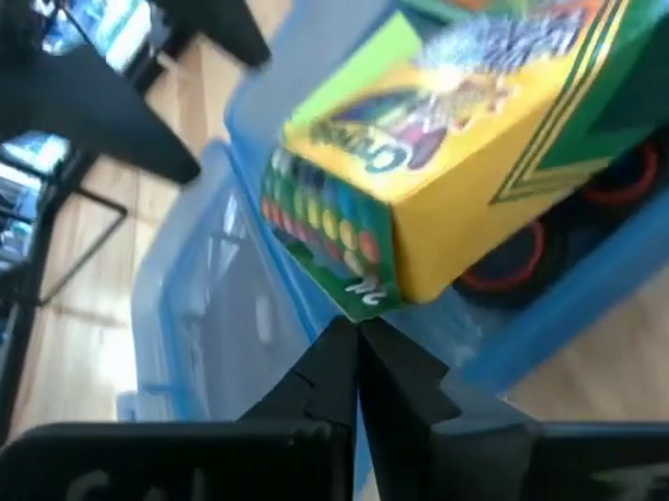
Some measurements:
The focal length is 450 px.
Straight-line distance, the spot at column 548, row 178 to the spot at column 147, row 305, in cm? Somewhere around 29.0 cm.
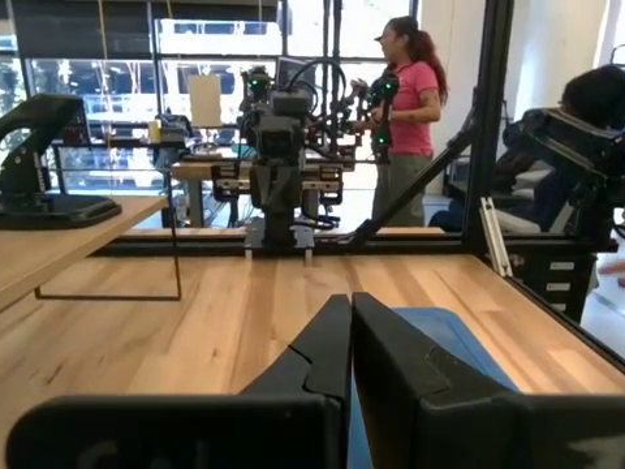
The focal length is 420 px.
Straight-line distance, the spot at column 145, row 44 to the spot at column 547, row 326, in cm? Somewhere around 391.2 cm.
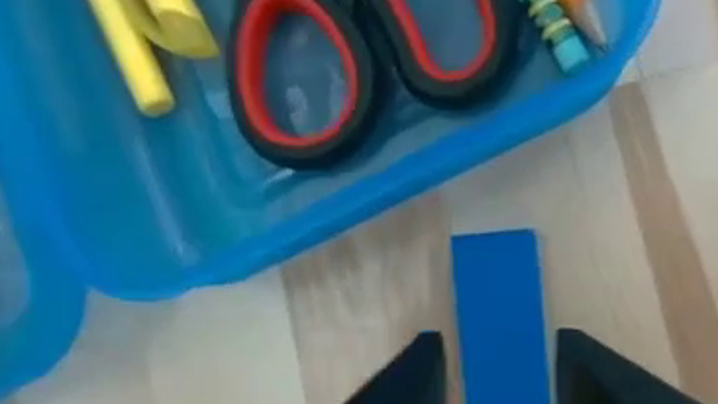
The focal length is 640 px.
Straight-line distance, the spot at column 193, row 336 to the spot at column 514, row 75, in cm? Somewhere around 10.2 cm.
